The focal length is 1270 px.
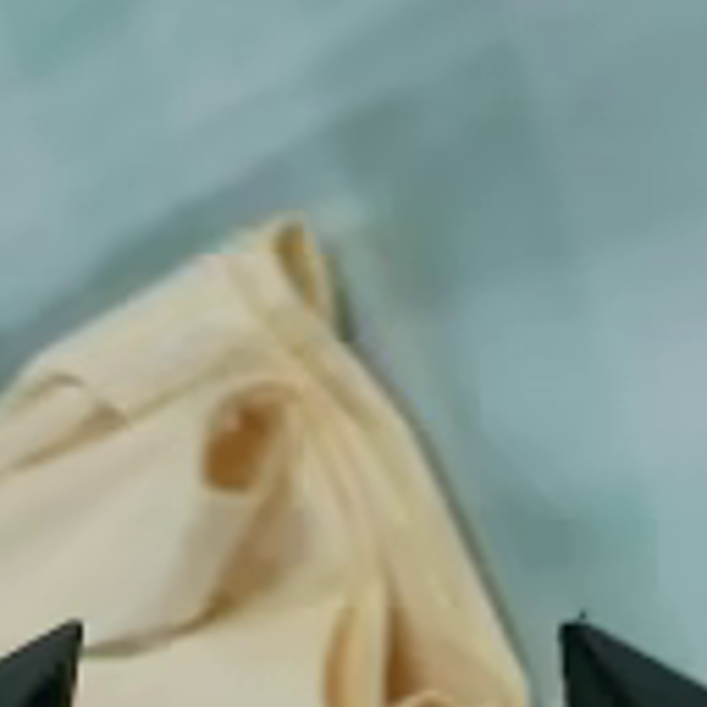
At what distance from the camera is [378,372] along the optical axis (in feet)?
0.89

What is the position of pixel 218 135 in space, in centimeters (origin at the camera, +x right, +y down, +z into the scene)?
(-2.9, -4.7, 27.6)

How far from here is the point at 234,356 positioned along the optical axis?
27.8 cm

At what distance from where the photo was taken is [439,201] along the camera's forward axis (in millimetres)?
248

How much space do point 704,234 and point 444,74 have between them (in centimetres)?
5.7

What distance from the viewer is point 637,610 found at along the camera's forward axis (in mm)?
250

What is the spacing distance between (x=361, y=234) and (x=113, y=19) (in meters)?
0.08

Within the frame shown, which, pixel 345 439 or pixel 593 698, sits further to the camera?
pixel 345 439

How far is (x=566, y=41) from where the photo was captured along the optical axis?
22.3 cm

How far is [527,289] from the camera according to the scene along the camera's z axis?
0.795 ft

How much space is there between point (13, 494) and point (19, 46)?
0.368 feet

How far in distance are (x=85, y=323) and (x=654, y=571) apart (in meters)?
0.16

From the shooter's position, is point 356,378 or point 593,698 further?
point 356,378

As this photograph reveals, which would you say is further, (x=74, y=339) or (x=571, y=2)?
(x=74, y=339)

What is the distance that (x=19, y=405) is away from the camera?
0.32 metres

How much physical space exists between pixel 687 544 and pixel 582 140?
78 mm

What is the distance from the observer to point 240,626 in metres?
0.30

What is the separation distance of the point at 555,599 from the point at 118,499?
0.11 m

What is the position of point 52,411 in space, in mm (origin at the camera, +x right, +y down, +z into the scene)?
(-74, 14, 310)

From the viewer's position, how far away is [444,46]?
0.24 m

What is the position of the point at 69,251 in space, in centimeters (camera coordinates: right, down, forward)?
(-7.1, -2.6, 31.5)
